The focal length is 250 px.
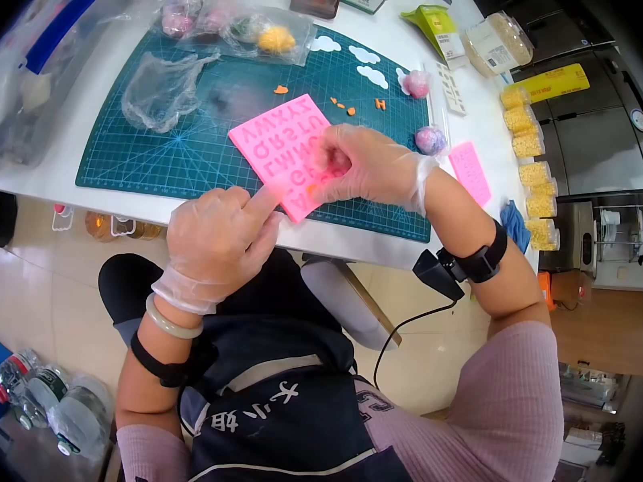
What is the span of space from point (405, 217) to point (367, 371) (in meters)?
0.964

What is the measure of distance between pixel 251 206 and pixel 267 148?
0.077 meters

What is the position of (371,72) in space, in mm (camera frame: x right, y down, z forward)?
(76, -251, 302)

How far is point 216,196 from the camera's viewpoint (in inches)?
7.17

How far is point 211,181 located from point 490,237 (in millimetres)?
271

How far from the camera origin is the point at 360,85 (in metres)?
0.292

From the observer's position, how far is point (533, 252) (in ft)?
1.913

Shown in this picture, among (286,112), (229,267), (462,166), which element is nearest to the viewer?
(229,267)

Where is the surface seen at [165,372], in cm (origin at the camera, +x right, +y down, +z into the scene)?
(-17.2, 14.4, 20.4)

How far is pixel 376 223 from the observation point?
0.290 meters

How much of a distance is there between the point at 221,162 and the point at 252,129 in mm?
47

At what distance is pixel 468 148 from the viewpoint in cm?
38.9

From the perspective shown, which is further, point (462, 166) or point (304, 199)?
point (462, 166)

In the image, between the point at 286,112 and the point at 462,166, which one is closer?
the point at 286,112

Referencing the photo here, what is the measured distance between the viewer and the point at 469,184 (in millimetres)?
386

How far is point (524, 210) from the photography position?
1.799 ft

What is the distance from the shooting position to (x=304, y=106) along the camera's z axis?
0.824 feet

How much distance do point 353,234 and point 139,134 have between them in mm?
262

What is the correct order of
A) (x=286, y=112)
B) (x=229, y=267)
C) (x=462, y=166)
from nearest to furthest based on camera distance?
(x=229, y=267) < (x=286, y=112) < (x=462, y=166)

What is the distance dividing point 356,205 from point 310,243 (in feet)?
0.235

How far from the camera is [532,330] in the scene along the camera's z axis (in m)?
0.168

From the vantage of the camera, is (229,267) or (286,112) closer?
(229,267)

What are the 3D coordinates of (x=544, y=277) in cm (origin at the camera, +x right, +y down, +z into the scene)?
(153.7, 23.7, 115.9)
